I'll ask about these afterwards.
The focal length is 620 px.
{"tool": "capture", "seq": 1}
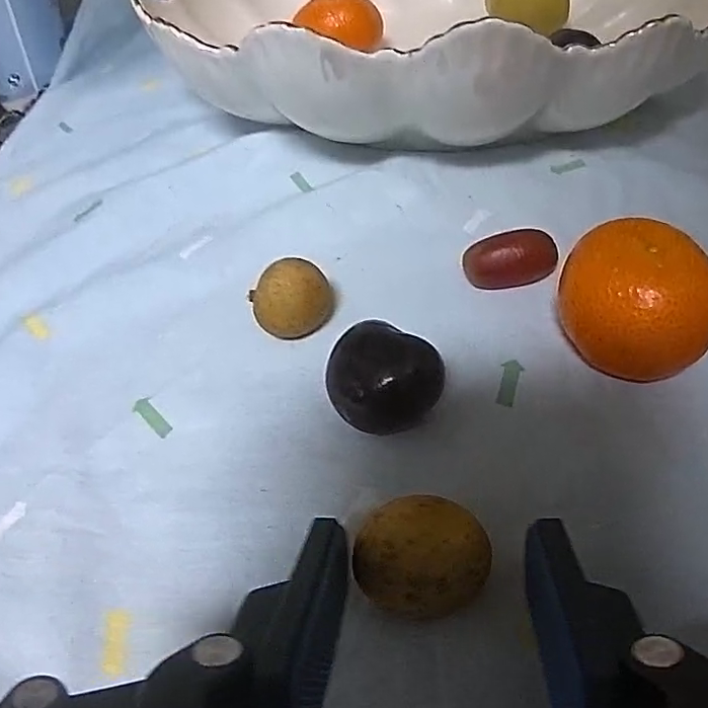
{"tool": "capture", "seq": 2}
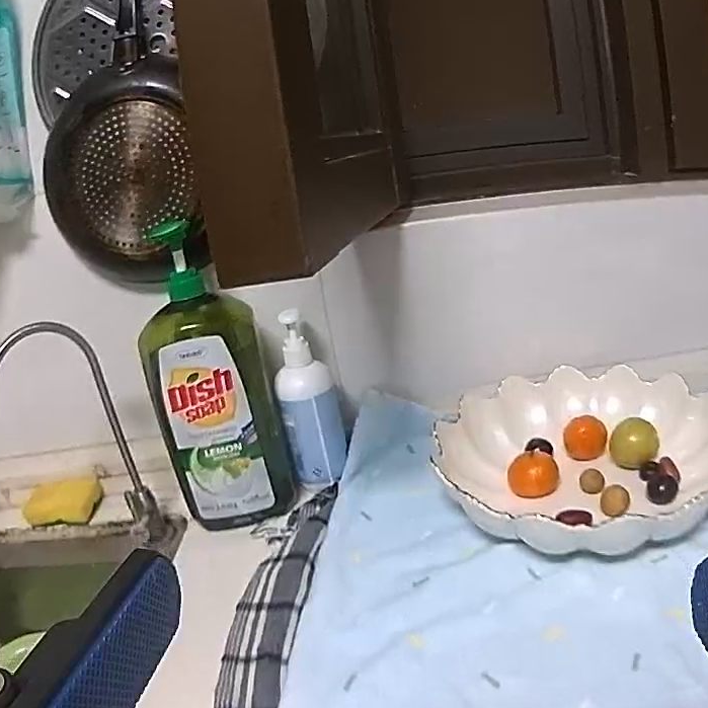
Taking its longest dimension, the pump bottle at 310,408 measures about 180 millimeters.
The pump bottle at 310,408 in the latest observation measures 59 millimeters across.
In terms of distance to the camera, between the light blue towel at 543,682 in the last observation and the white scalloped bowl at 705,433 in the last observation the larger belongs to the white scalloped bowl.
